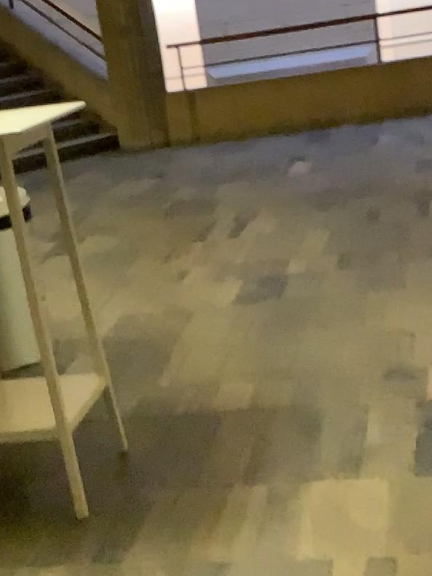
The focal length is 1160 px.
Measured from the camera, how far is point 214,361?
4.64 meters

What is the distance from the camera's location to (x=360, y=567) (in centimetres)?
295

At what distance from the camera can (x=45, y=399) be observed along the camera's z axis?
363cm

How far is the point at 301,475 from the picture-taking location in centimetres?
353

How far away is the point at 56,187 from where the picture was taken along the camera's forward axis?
3739mm

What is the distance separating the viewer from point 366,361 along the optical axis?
14.5 feet
